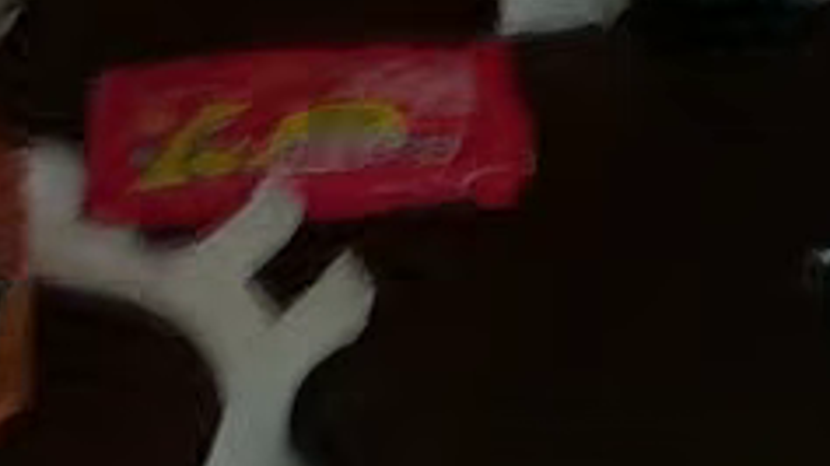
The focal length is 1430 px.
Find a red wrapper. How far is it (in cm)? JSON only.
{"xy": [372, 131], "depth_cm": 25.3}
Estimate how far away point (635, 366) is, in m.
0.223
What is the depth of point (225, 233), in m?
0.243
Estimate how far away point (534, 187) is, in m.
0.247
